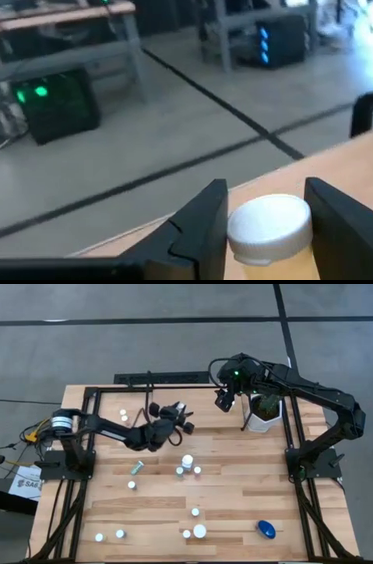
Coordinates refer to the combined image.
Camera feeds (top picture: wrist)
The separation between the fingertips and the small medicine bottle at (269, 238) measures 2.3 cm.
